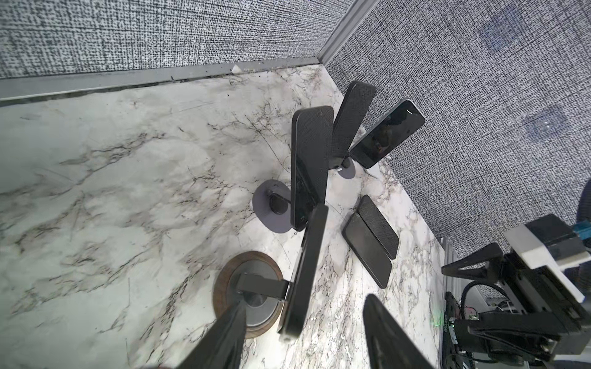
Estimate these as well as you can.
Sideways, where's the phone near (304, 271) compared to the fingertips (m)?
right: 0.001

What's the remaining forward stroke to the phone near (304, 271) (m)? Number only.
0.015

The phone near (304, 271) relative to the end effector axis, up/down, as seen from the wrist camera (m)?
up: 0.006

